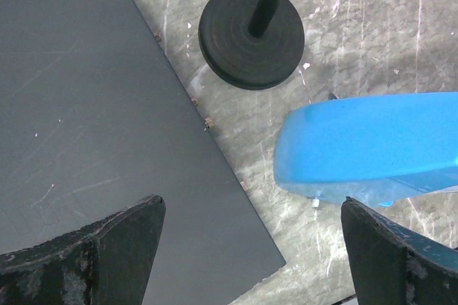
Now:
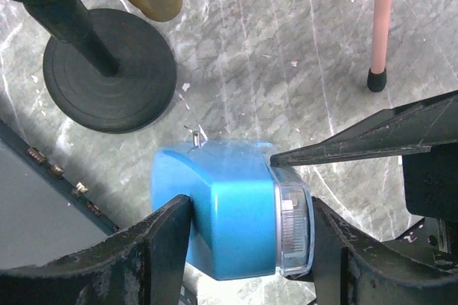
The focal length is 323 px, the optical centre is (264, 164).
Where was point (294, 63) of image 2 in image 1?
[396, 71]
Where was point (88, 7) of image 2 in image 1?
out of view
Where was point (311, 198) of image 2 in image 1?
moved
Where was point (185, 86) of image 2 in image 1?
[306, 65]
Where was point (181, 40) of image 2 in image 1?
[311, 27]
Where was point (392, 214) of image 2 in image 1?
[453, 226]
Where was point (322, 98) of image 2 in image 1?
hidden
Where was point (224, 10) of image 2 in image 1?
[350, 12]
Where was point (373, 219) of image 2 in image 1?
[436, 225]
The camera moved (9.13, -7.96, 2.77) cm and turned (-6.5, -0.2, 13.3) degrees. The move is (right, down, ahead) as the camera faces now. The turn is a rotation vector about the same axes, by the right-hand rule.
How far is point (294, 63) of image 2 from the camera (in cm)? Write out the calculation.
In image 1: (396, 71)
Lens distortion: small
Corrected for the turn = (396, 71) rotated by (6.5, 0.2, -13.3) degrees = (373, 0)
Disparity in x = 373 - 294 = 79 px
Pixels from centre = 373 - 264 = 109 px
Depth = (focal length * move right - pixels from centre * move ahead) / disparity = (323 * 9.13 - 109 * 2.77) / 79 = (2948.99 - 301.93) / 79 = 2647.06 / 79 = 33.5 cm
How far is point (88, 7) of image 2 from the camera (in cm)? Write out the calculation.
In image 1: out of view, so can't triangulate
Depth by eye ≈ 28.7 cm
